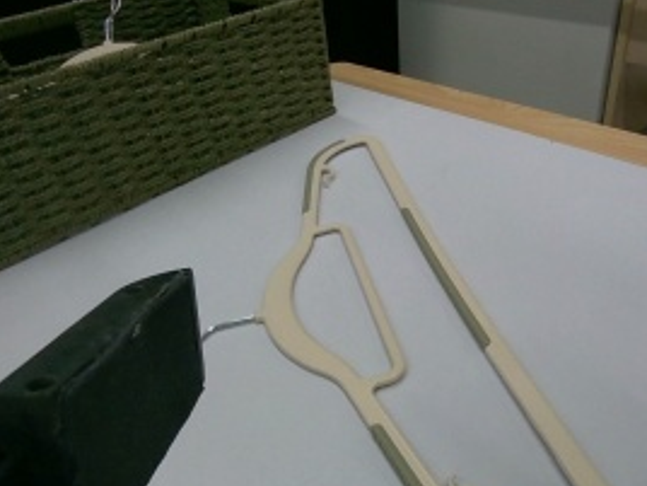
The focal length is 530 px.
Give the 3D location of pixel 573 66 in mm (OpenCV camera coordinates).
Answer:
(699, -495, 1402)

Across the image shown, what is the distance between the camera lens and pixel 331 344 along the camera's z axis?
11.95 inches

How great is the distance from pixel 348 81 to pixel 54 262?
0.410 metres

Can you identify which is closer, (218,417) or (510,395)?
(510,395)

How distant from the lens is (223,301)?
0.352 meters

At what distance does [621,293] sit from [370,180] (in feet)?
0.730

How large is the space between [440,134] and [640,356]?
0.296 meters

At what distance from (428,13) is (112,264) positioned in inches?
59.19

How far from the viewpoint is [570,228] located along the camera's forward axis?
1.147 feet

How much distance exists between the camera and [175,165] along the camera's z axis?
478 mm

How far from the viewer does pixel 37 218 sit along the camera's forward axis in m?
0.425

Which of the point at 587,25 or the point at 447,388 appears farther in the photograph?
the point at 587,25

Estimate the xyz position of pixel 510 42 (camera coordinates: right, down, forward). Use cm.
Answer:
(54.9, -58.9, 149.3)

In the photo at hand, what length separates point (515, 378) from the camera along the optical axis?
260mm

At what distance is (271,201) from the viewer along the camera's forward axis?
44.4 centimetres

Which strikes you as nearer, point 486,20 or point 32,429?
point 32,429

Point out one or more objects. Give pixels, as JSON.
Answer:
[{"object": "cream hanger", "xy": [385, 322]}]

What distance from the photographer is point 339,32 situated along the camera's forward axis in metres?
1.431
